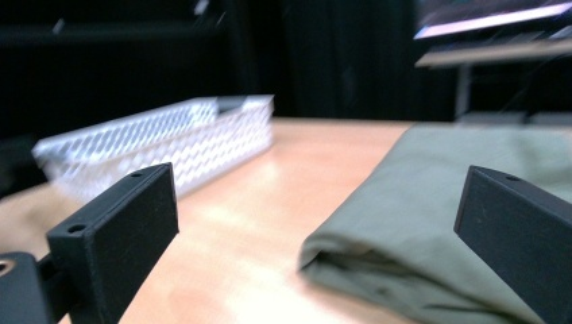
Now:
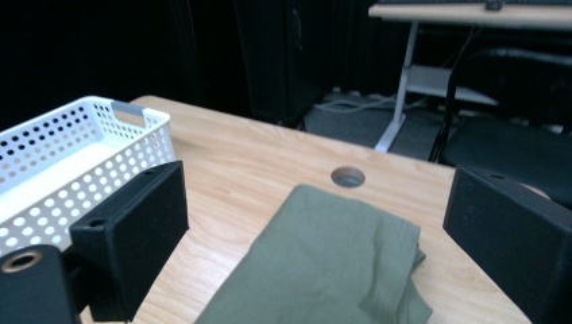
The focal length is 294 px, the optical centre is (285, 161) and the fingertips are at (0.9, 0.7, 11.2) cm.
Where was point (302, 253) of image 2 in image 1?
[437, 163]
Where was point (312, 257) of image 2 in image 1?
[449, 164]
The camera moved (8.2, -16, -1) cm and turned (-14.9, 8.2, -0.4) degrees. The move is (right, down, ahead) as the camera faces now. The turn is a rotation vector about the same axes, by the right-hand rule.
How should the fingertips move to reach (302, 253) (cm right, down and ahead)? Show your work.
Match in image 1: (437, 163)
Lens distortion: small
Without the rotation = (437, 163) rotated by (14.9, -8.2, 0.4) degrees = (391, 88)
Parallax in y = 88 − 253 = -165 px
Pixels from centre = 88 − 161 = -73 px
Depth = (focal length × move down − pixels from centre × move ahead) / parallax = (294 × (-16) − (-73) × (-1)) / (-165) = (-4704 − 73) / (-165) = -4777 / (-165) = 29.0 cm
Right of the camera = (x − centre x) × depth / focal length = (302 − 285) × 29.0 / 294 = 1.7 cm
Down from the camera = (y − centre y) × depth / focal length = (253 − 161) × 29.0 / 294 = 9.1 cm
From the fingertips = (right, down, depth) − fingertips = (1.7, 9.1, 29.0) − (0.9, 0.7, 11.2) = (0.8, 8.4, 17.8) cm
Is that point where the fingertips would close? no
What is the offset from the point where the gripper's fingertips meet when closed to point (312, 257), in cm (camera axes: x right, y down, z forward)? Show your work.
Match in image 1: (449, 164)
Lens distortion: small
Without the rotation = (449, 164) rotated by (14.9, -8.2, 0.4) degrees = (402, 89)
Parallax in y = 89 − 257 = -168 px
Pixels from centre = 89 − 161 = -72 px
Depth = (focal length × move down − pixels from centre × move ahead) / parallax = (294 × (-16) − (-72) × (-1)) / (-168) = (-4704 − 72) / (-168) = -4776 / (-168) = 28.4 cm
Right of the camera = (x − centre x) × depth / focal length = (312 − 285) × 28.4 / 294 = 2.6 cm
Down from the camera = (y − centre y) × depth / focal length = (257 − 161) × 28.4 / 294 = 9.3 cm
From the fingertips = (right, down, depth) − fingertips = (2.6, 9.3, 28.4) − (0.9, 0.7, 11.2) = (1.7, 8.6, 17.2) cm
Is that point where the fingertips would close? no
